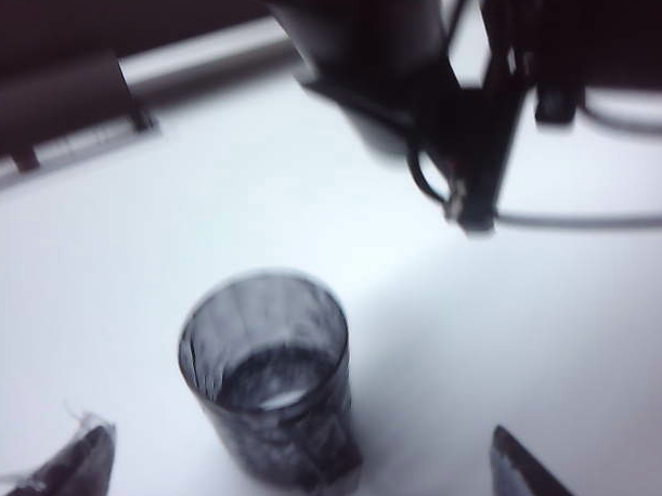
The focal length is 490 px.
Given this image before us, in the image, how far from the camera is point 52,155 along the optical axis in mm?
520

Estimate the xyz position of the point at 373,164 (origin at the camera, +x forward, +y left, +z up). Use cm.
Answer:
(48.3, -4.2, 8.3)

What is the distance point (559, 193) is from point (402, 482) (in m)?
0.295

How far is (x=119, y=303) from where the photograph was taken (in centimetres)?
37.0

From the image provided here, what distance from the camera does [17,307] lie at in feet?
1.222

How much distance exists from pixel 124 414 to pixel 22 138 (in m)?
0.388

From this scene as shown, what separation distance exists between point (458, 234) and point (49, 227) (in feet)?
1.153

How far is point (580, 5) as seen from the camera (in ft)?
0.511

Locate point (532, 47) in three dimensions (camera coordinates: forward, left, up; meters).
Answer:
(0.168, -0.069, 0.069)

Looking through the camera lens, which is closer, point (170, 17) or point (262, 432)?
point (262, 432)

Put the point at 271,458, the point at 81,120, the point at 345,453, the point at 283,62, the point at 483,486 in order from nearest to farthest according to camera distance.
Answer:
1. the point at 345,453
2. the point at 271,458
3. the point at 483,486
4. the point at 81,120
5. the point at 283,62

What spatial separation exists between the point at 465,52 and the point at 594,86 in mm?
547

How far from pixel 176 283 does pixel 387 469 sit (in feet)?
0.685

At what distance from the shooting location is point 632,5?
15.1 centimetres

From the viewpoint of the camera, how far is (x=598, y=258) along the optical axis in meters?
0.376

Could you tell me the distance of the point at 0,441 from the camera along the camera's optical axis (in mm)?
297

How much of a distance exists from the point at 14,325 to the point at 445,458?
1.016ft

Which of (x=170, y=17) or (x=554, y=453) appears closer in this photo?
(x=554, y=453)

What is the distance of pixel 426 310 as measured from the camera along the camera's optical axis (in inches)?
13.72

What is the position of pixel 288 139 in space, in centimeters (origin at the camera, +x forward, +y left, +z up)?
(52.4, 4.5, 11.6)

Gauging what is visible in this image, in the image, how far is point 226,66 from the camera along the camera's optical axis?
2.175ft

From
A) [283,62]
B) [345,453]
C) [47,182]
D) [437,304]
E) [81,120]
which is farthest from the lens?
[283,62]

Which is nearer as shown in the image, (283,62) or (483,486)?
(483,486)
